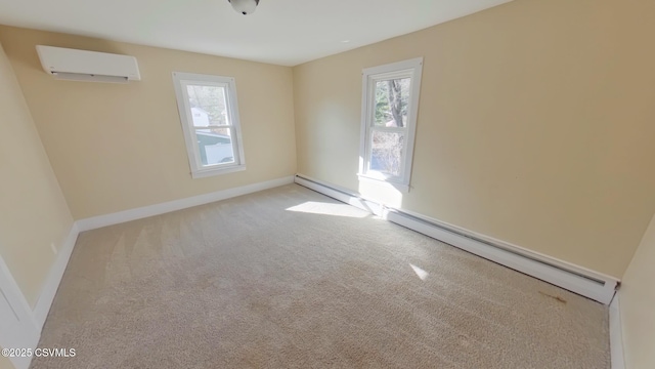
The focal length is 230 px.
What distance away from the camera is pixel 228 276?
81.7 inches

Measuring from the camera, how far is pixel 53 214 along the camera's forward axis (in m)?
2.31

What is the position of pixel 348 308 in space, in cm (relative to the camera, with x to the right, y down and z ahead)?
(16, 93, 173)

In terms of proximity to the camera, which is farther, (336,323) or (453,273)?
(453,273)

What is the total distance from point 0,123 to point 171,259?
66.8 inches

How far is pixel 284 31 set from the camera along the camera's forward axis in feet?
7.93

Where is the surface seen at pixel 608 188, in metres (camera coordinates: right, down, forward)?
(2.00, 0.03, 1.63)

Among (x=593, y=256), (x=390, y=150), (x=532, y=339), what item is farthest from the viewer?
(x=390, y=150)

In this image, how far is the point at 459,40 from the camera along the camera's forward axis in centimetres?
215

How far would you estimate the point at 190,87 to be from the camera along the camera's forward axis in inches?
131

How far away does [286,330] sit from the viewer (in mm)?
1546

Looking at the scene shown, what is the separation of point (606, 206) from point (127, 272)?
13.1 feet

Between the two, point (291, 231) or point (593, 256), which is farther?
point (291, 231)

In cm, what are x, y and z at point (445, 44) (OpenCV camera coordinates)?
(116, -137, 224)

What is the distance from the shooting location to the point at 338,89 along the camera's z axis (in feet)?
11.3

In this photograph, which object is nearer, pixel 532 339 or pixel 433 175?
pixel 532 339

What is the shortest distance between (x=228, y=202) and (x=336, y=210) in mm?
1807

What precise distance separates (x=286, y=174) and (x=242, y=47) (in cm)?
234

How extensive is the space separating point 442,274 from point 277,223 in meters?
1.98

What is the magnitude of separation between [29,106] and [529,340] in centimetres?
485

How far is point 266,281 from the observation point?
6.59 ft

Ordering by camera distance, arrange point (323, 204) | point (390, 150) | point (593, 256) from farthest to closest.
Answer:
1. point (323, 204)
2. point (390, 150)
3. point (593, 256)

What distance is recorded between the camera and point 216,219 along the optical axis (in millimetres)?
3174
